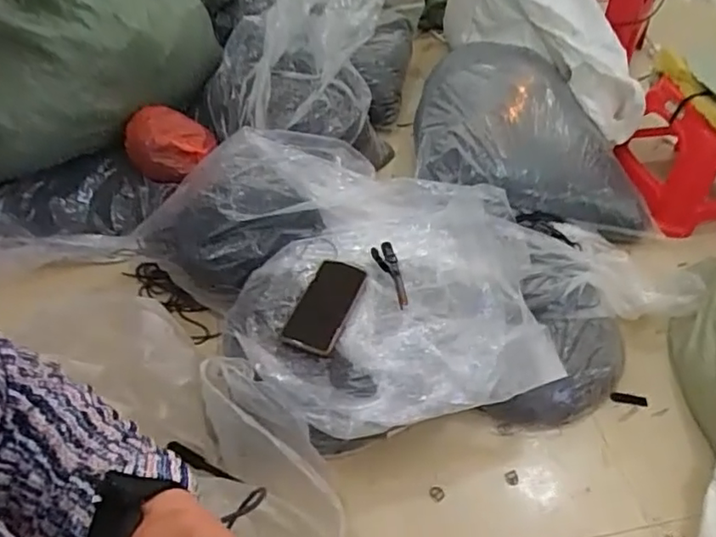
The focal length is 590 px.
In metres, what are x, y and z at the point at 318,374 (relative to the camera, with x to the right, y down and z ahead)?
(-0.054, 0.145, 0.808)

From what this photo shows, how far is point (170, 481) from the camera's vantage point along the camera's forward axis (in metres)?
0.309

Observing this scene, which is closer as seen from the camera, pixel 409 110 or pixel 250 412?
pixel 250 412

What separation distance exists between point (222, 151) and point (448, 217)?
440 millimetres

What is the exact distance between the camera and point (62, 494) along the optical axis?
0.306 meters

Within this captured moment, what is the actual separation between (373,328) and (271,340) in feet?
0.477

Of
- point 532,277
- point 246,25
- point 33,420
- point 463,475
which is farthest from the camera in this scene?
point 246,25

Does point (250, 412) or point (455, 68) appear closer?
point (250, 412)

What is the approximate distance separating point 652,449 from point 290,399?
60.6 centimetres

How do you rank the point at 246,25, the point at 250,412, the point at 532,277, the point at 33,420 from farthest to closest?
the point at 246,25 > the point at 532,277 > the point at 250,412 > the point at 33,420

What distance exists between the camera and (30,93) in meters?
1.199

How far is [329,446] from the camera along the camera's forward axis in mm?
897

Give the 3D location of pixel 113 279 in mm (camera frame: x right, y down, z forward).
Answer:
(-463, 22, 1143)

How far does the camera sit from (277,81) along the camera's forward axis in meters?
1.313

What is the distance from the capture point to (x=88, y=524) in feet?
0.965

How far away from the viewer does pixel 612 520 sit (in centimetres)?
85.3

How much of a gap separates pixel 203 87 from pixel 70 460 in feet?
3.633

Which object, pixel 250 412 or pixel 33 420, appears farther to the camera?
pixel 250 412

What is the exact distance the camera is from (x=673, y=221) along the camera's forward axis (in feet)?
4.234

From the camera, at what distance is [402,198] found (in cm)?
107.9

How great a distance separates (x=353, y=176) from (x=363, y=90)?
0.907 ft

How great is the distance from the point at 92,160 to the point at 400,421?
83.7 cm

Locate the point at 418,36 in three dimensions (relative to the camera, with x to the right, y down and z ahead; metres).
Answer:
(0.199, -0.760, 1.923)
